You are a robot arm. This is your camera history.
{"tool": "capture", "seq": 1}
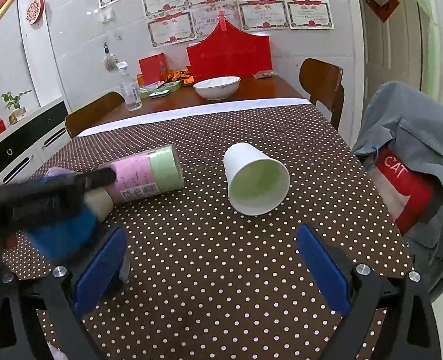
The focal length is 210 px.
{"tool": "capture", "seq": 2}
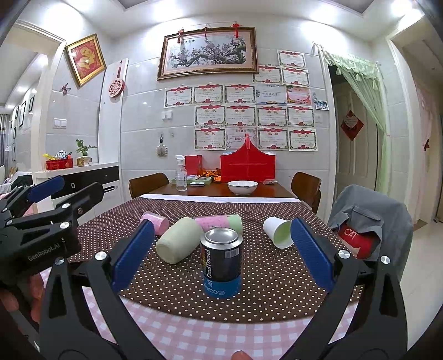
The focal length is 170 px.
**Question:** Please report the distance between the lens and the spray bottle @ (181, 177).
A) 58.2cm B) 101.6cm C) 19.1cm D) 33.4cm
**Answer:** B) 101.6cm

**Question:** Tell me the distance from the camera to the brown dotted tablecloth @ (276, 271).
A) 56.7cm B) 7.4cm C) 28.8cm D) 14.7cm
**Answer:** C) 28.8cm

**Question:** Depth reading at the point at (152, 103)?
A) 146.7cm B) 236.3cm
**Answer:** A) 146.7cm

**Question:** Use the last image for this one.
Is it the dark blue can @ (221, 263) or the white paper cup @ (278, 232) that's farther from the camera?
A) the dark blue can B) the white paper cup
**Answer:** B) the white paper cup

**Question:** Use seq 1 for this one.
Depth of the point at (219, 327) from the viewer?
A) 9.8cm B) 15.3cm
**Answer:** B) 15.3cm

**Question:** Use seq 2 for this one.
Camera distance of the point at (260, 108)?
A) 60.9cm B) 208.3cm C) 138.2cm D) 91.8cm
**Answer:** C) 138.2cm

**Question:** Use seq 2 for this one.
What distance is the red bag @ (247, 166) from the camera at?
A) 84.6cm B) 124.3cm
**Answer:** B) 124.3cm

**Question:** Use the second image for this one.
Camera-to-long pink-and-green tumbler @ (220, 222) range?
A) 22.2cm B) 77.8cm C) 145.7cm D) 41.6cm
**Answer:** D) 41.6cm

